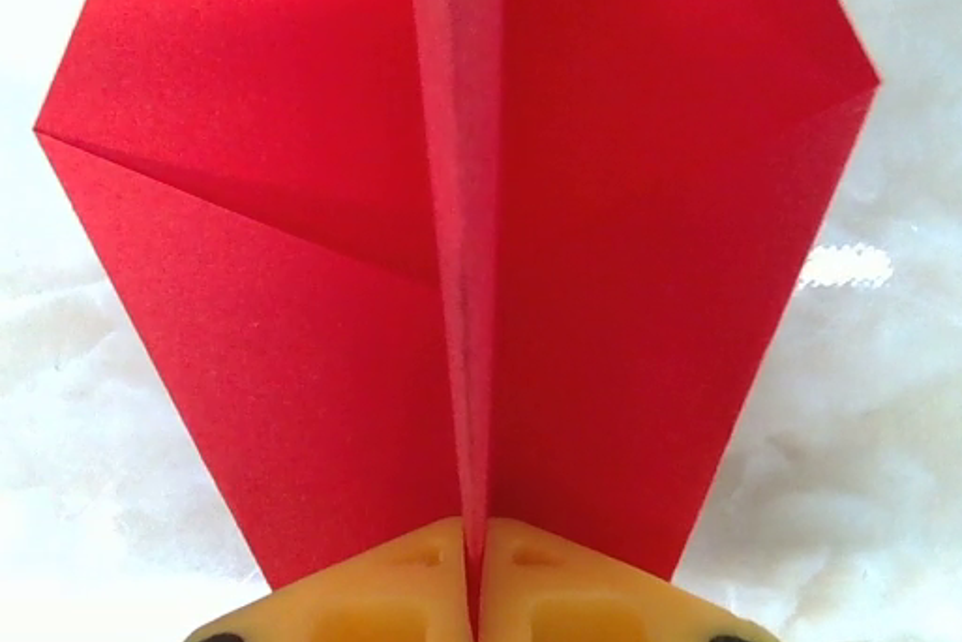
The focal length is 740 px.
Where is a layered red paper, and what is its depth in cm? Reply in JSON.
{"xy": [449, 128], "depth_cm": 9.5}
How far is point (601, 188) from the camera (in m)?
0.10
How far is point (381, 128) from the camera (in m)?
0.10
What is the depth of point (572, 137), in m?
0.10
